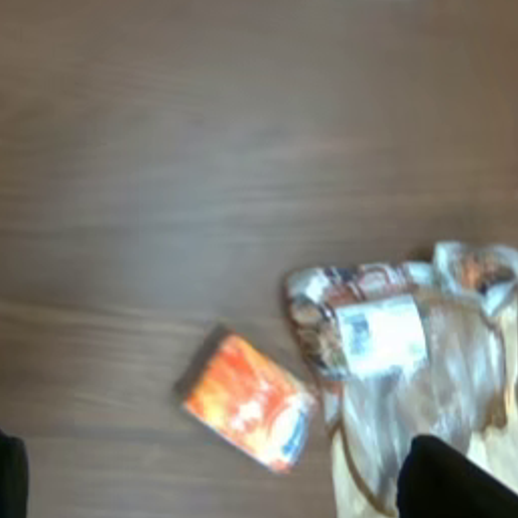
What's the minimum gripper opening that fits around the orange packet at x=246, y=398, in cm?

Just about 5.2 cm.

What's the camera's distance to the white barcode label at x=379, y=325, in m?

Approximately 0.394 m.

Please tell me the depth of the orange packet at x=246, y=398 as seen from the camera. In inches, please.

The camera is 15.0 in from the orange packet at x=246, y=398.

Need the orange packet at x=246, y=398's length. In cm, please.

Looks like 7.9 cm.

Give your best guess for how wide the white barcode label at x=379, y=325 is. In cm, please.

About 4.9 cm.

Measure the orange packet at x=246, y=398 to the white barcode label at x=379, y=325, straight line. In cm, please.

That's roughly 9.1 cm.

